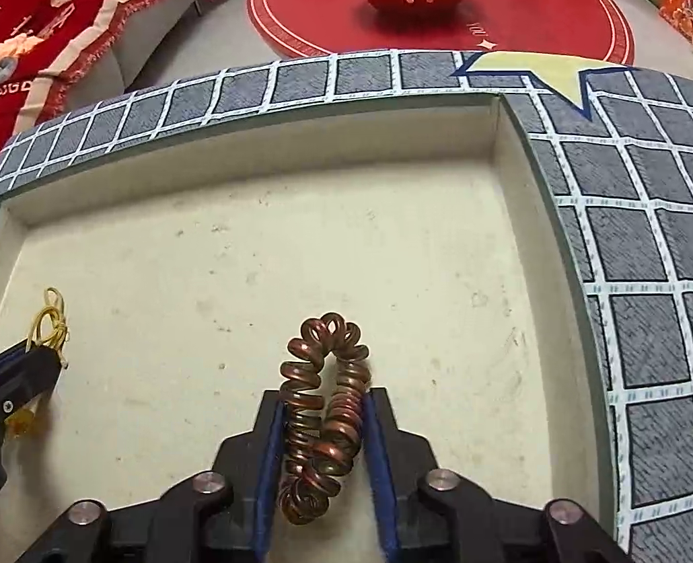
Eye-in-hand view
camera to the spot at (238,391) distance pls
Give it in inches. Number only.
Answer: 5.5
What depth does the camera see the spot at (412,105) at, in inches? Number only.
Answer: 6.3
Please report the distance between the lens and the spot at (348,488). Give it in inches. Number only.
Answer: 4.7
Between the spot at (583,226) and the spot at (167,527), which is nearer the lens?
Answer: spot at (167,527)
